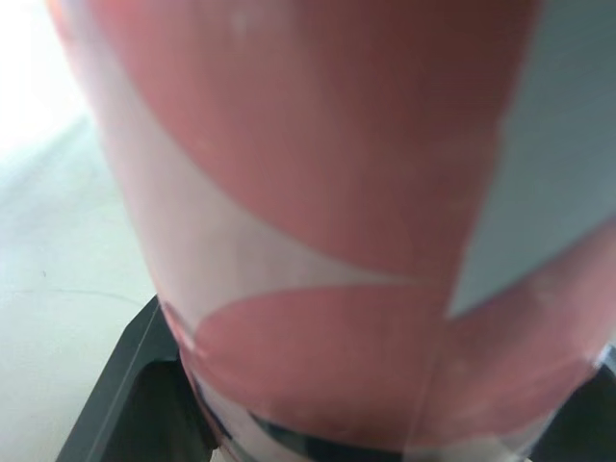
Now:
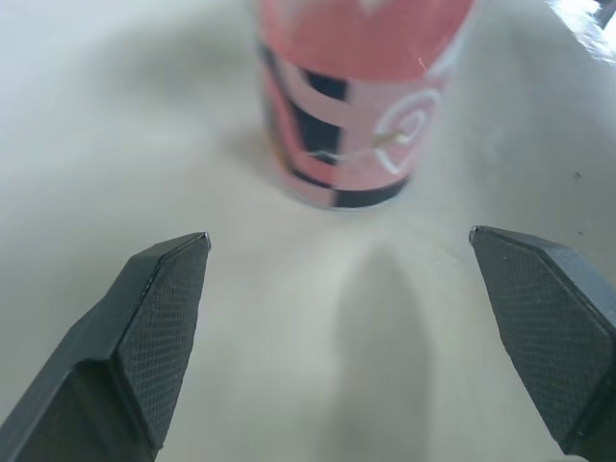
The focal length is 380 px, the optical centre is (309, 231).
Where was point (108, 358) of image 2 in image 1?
on the gripper
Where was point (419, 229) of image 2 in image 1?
out of view
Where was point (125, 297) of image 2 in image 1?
on the gripper
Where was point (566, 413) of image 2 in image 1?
on the gripper
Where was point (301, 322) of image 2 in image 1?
out of view
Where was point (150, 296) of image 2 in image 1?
on the gripper
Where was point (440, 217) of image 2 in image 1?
out of view
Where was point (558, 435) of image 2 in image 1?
on the gripper
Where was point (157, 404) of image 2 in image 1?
on the gripper
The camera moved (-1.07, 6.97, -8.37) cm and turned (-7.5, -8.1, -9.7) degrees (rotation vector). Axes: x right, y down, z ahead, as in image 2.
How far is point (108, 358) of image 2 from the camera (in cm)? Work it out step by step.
Same point in image 1: it moves with the camera, so can't triangulate
Estimated depth ≈ 5.7 cm
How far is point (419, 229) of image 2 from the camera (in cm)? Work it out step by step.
Same point in image 1: out of view, so can't triangulate
Estimated depth ≈ 12.8 cm
